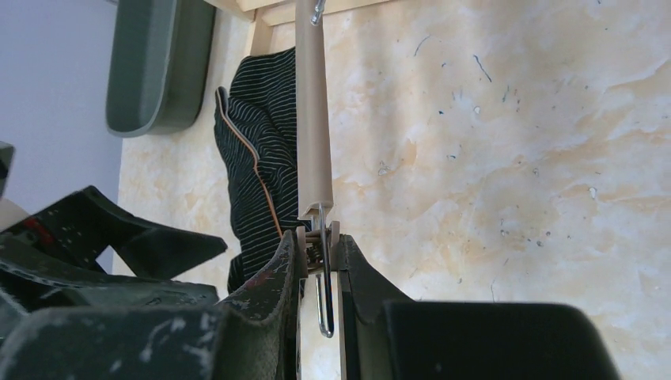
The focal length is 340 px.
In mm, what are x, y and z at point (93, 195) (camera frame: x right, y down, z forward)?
(-194, 2, 271)

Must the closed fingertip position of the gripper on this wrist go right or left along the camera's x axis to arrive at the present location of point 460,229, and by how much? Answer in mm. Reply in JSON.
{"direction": "right", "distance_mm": 88}

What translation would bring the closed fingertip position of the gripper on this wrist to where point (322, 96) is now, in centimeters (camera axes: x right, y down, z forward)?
(-0.2, -6.6, 1.2)

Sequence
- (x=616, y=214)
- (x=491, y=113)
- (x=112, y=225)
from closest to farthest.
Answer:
1. (x=616, y=214)
2. (x=491, y=113)
3. (x=112, y=225)

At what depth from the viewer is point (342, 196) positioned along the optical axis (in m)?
0.303

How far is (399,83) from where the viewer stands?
0.893 feet

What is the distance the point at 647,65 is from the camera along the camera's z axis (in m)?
0.174

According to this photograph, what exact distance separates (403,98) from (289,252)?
193 mm

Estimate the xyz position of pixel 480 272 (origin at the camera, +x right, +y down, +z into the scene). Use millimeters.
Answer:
(94, 52, 220)

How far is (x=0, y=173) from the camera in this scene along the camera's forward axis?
22.0 cm

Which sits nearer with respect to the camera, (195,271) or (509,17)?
(509,17)

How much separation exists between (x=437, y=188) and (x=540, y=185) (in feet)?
0.213

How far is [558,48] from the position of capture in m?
0.201

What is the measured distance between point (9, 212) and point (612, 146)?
14.79 inches

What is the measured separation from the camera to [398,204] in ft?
0.870

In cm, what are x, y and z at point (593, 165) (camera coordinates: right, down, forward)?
(14.2, -1.5, 18.6)

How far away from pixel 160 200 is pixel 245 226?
0.325m

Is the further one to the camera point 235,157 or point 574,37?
point 235,157

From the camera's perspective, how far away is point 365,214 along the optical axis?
28.5 centimetres

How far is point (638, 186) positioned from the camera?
0.566ft

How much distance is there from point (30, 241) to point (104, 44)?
0.694 metres

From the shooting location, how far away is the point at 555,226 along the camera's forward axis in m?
0.195

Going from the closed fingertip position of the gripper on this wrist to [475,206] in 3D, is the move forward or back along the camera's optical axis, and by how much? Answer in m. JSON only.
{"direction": "forward", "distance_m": 0.077}

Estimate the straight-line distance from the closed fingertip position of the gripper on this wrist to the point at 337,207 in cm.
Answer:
15.7

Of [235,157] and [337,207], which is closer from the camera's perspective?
[337,207]

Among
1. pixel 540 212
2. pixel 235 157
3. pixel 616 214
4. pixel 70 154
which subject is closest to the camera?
pixel 616 214

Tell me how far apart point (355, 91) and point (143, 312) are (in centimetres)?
29.0
